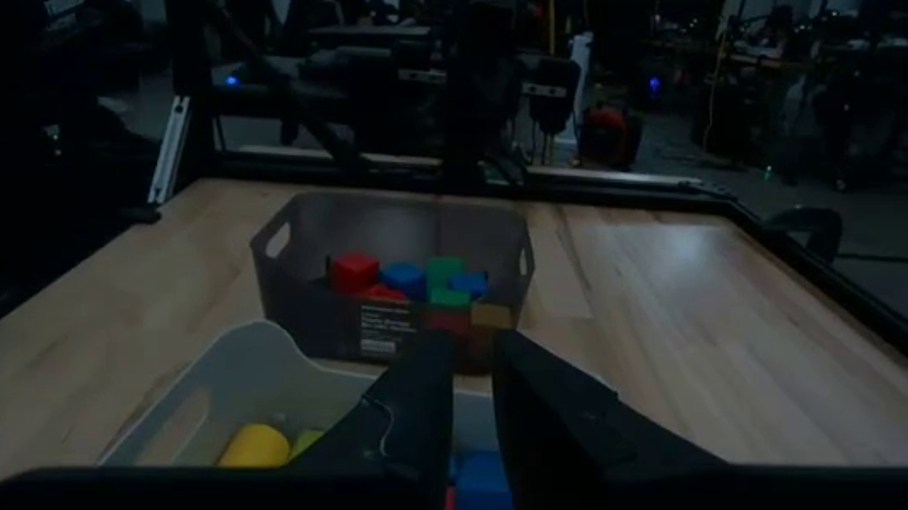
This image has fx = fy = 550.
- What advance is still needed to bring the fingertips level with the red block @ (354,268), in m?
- approximately 0.321 m
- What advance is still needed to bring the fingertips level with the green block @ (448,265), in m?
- approximately 0.352 m
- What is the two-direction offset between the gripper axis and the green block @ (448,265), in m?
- right 0.012 m, then down 0.121 m
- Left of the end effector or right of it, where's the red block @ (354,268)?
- left
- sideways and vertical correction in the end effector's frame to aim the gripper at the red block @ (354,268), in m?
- left 0.066 m, then down 0.112 m
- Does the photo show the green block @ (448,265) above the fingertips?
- yes
